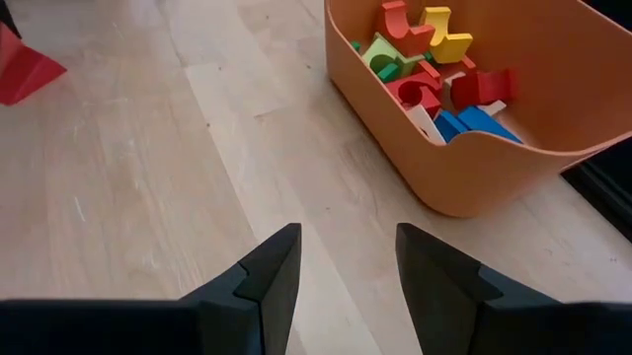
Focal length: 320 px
Prompt: Measuring x from the photo's centre, increasing to the right, is the orange bin at (549, 38)'s horizontal error positive or negative?
Response: Positive.

Prompt: If you stood in front of the camera, facing it, which way, right or left, would you turn your head to look straight at the orange bin at (549, 38)?
Response: Left.

